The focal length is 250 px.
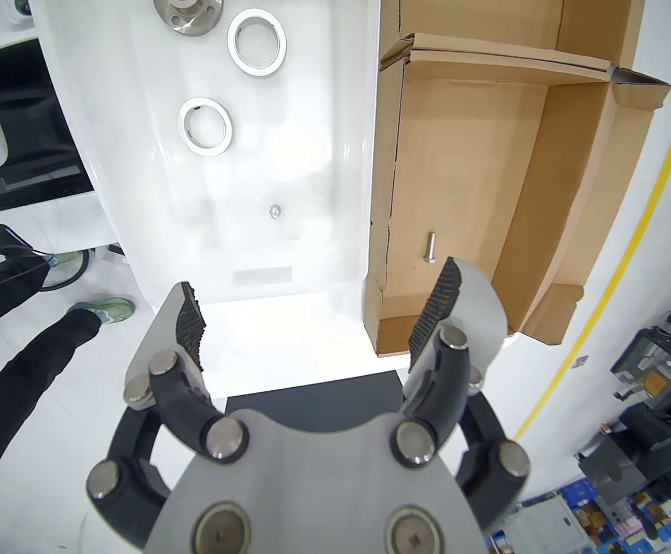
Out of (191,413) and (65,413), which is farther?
(65,413)

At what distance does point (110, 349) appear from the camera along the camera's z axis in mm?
1135

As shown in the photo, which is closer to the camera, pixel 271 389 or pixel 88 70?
pixel 88 70

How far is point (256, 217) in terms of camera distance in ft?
0.950

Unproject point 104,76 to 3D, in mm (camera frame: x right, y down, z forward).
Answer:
(-192, -170, 209)

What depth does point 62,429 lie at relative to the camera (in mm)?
1453

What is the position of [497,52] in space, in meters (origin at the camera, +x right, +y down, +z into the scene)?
(0.137, -0.168, 0.180)

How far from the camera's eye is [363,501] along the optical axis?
49 millimetres

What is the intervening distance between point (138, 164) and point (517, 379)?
2.437 m

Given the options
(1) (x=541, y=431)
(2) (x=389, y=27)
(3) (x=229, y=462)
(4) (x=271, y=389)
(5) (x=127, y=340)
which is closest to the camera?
(3) (x=229, y=462)

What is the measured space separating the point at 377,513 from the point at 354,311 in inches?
12.97

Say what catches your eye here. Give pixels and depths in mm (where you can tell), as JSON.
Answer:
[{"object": "small nut", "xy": [276, 210], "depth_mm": 284}, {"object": "flange", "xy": [190, 12], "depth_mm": 188}, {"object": "clear tray", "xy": [131, 173]}]

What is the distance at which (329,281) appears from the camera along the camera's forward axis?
0.239 m

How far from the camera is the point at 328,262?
1.075 ft

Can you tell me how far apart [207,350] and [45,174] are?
0.564m

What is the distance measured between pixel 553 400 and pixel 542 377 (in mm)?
482

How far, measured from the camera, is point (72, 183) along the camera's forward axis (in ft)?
1.789

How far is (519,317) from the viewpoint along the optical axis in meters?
0.342
